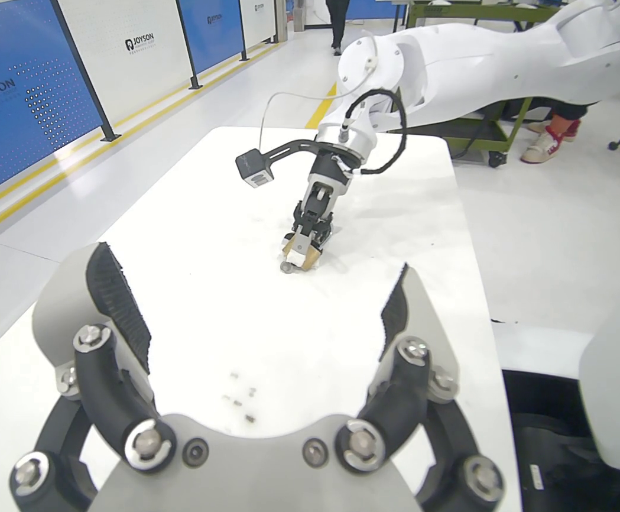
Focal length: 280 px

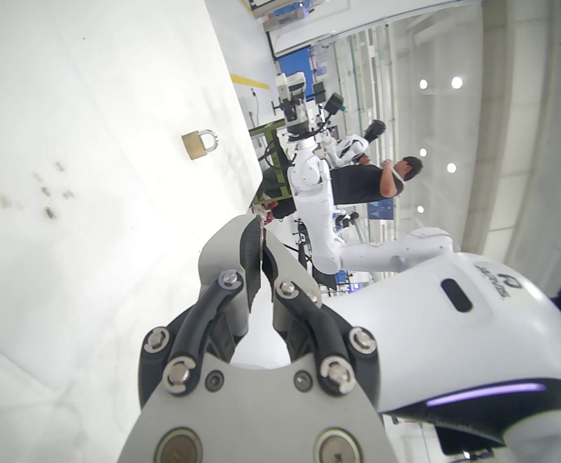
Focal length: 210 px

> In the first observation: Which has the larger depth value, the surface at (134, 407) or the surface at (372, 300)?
The surface at (372, 300)
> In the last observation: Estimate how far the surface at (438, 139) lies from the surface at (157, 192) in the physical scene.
Approximately 6145 millimetres
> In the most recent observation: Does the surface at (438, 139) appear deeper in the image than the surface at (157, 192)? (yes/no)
Yes
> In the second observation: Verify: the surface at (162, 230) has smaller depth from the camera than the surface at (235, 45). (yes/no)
Yes
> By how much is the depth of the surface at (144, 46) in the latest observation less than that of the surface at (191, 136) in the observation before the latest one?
1868 millimetres
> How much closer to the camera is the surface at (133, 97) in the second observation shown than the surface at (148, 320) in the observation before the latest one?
53 millimetres
